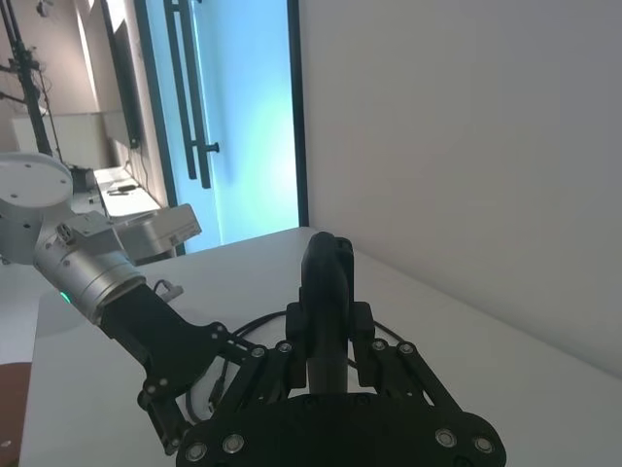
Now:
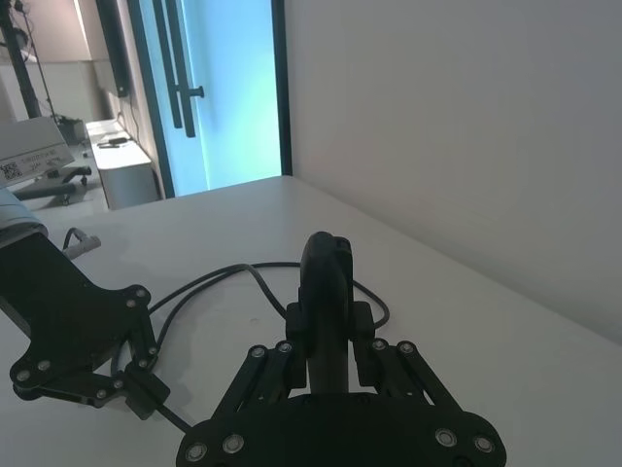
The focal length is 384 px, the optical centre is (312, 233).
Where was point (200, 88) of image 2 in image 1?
[216, 144]
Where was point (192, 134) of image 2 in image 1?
[208, 186]
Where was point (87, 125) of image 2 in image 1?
[95, 172]
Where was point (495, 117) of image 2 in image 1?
[484, 181]
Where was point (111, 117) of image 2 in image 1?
[117, 164]
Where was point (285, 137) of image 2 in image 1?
[301, 191]
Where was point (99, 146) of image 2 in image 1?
[109, 193]
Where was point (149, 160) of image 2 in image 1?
[158, 206]
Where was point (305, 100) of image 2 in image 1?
[320, 160]
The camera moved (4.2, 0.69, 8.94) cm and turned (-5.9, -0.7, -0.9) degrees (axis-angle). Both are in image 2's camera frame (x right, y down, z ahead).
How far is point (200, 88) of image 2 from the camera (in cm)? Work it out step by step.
In image 1: (216, 144)
Lens distortion: small
Without the rotation = (216, 144) rotated by (5.9, 0.7, 0.9) degrees = (220, 100)
Disparity in x = 220 - 200 = 20 px
Pixels from centre = 220 - 312 = -92 px
Depth = (focal length × move right - pixels from centre × move ahead) / disparity = (384 × 4.2 - (-92) × 8.94) / 20 = (1612.8 - (-822.48)) / 20 = 2435.28 / 20 = 121.8 cm
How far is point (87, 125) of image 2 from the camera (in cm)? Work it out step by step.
In image 1: (95, 172)
Lens distortion: small
Without the rotation = (95, 172) rotated by (5.9, 0.7, 0.9) degrees = (98, 128)
Disparity in x = 98 - 87 = 11 px
Pixels from centre = 98 - 312 = -214 px
Depth = (focal length × move right - pixels from centre × move ahead) / disparity = (384 × 4.2 - (-214) × 8.94) / 11 = (1612.8 - (-1913.16)) / 11 = 3525.96 / 11 = 320.5 cm
